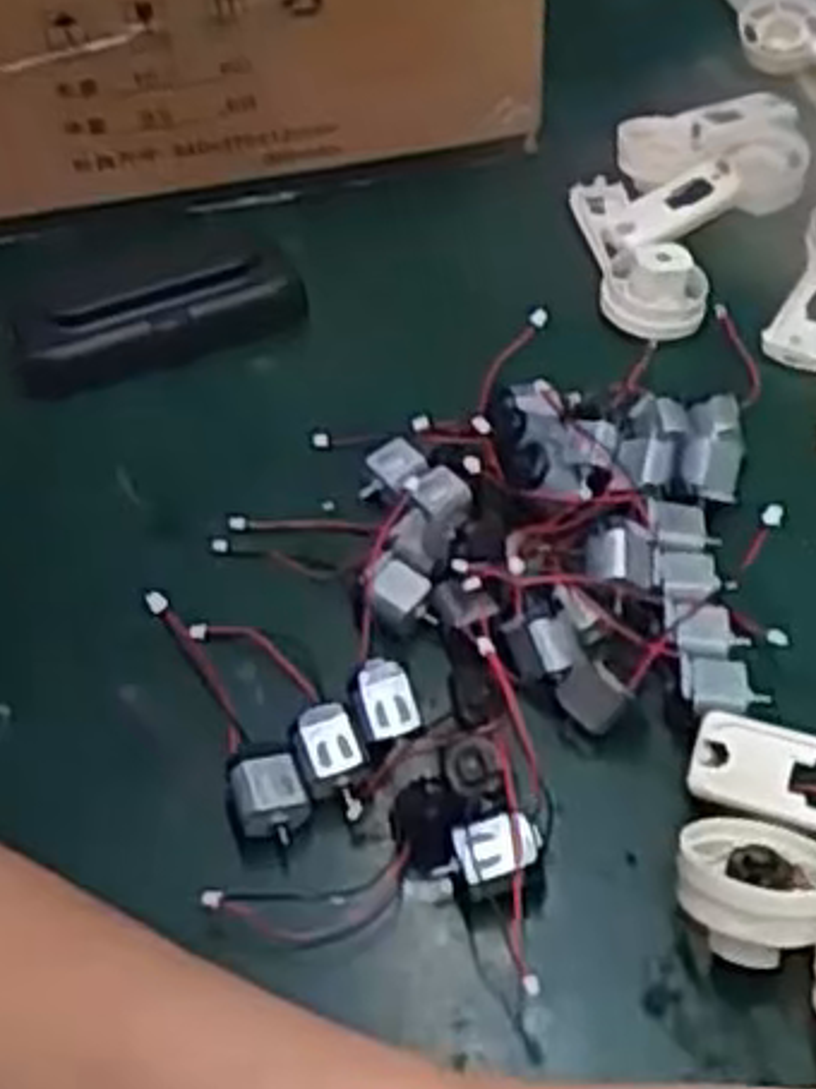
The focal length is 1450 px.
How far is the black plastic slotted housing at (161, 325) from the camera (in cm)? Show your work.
Opposite edges: (15, 367), (303, 281)
True size ≈ 11.3 cm
Size in pixels = sqrt((303 - 15)^2 + (367 - 281)^2) = 301 px
Distance = focal length * true size / size in pixels = 1450 * 11.3 / 301 = 54.4 cm
